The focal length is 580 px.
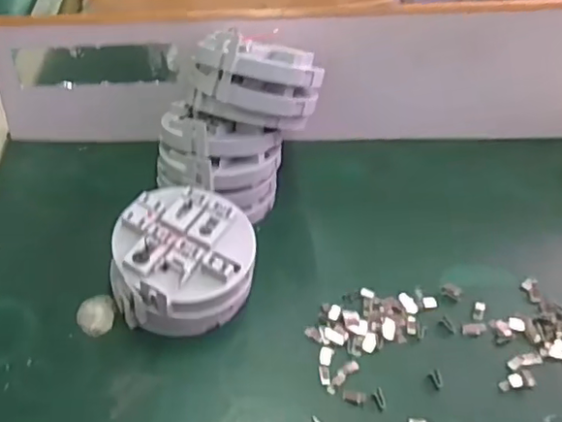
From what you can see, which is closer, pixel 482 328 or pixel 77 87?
pixel 482 328

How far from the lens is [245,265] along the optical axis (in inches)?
16.61

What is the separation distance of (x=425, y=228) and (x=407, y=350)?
125 millimetres

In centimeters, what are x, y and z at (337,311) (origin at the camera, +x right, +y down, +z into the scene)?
(3.6, 7.3, 45.3)

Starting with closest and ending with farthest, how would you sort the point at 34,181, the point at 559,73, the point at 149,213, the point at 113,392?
the point at 113,392, the point at 149,213, the point at 34,181, the point at 559,73

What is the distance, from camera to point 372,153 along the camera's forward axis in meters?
0.592

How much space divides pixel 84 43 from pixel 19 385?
303 mm

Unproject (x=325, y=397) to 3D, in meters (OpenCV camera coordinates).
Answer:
(0.024, 0.121, 0.408)

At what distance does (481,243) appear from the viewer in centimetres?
52.5

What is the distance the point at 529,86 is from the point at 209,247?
34.6cm

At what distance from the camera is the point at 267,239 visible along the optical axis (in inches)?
19.92

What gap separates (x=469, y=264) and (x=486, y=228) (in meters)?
0.045

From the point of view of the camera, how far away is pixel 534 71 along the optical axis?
0.583 metres

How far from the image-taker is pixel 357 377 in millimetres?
422

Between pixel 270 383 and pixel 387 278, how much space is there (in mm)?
133

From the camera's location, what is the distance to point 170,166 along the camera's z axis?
490 millimetres

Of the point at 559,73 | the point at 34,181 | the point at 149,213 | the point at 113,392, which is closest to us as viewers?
the point at 113,392

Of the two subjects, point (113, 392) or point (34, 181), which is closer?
point (113, 392)

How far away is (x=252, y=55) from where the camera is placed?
1.445ft

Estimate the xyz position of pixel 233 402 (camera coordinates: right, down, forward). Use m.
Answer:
(-0.034, 0.126, 0.396)

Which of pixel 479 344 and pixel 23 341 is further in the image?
pixel 479 344

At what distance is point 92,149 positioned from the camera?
22.00 inches

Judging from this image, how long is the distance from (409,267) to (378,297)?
1.70 inches
